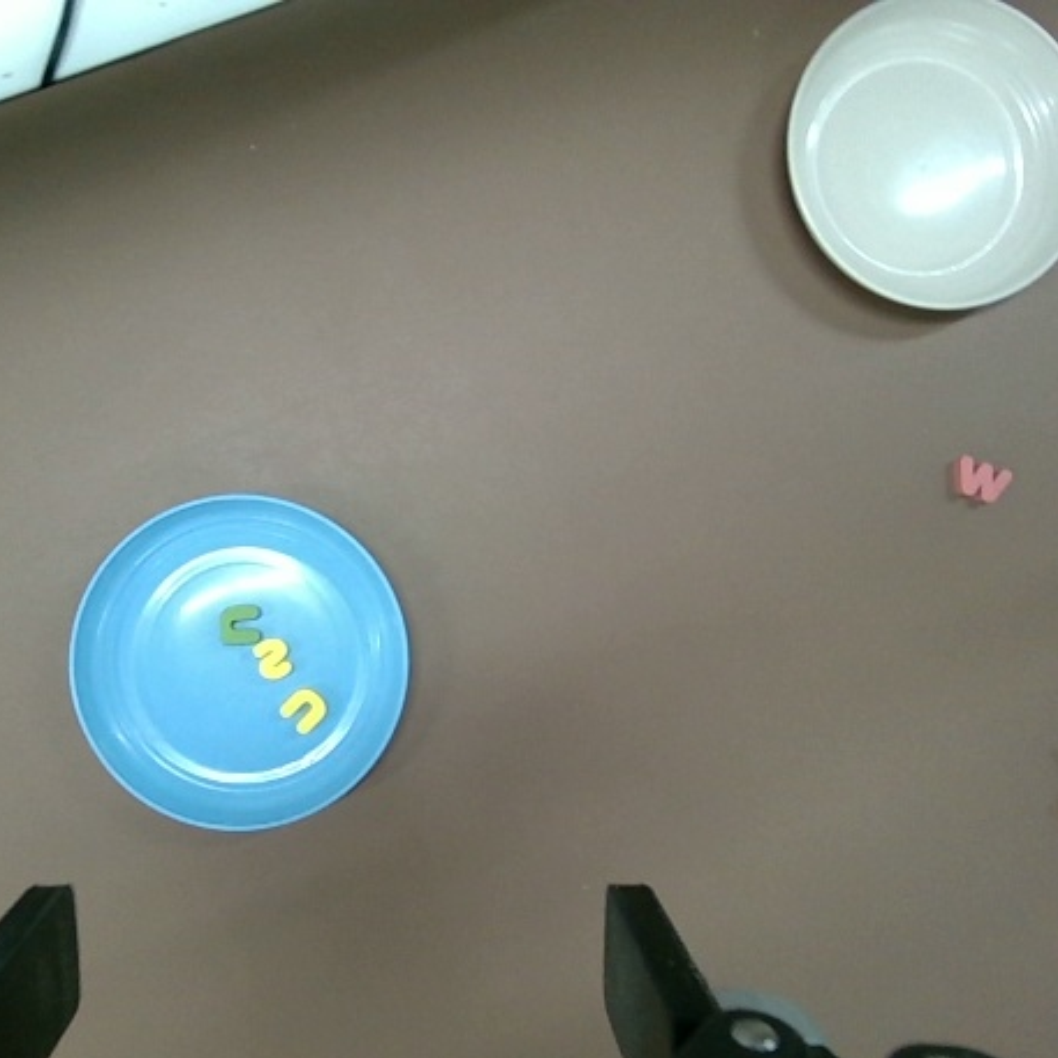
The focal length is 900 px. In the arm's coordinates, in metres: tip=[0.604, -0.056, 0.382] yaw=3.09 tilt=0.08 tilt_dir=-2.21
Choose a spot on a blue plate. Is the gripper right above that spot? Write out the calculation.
Blue plate: at (241, 637)
Where the gripper would land: (359, 652)
Gap right in the picture: about -0.072 m
Gap up in the picture: about 0.010 m
Picture right, in the arm's axes = (cos(yaw), sin(yaw)) = (cos(3.09), sin(3.09)) = (-0.999, 0.052)
Picture up, in the arm's axes = (-sin(yaw), cos(yaw)) = (-0.052, -0.999)
Move = gap right * picture right + gap up * picture up = -0.072 * (-0.999, 0.052) + 0.010 * (-0.052, -0.999) = (0.071, -0.014) m
Target = tip + move = (0.604, -0.056) + (0.071, -0.014) = (0.675, -0.070) m
Length of the move = sqrt(0.071^2 + (-0.014)^2) = 0.072 m
Lined up (within 0.02 m)? 0.072 >= 0.02, so no
